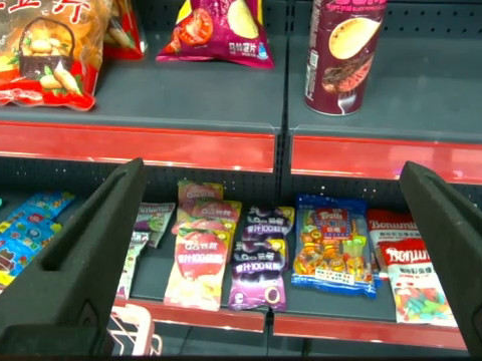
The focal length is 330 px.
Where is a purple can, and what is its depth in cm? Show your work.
Location: (341, 55)
Edges: (309, 53), (373, 59)
Span in the image = sqrt((373 - 309)**2 + (59 - 53)**2) = 64 px
True span ~ 6.3 cm
Depth = focal length * true span / span in the image = 330 * 6.3 / 64 = 32.5 cm
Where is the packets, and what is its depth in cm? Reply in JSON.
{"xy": [251, 262], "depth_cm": 67.2}
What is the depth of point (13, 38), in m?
0.387
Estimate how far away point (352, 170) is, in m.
0.331
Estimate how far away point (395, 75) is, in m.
0.429
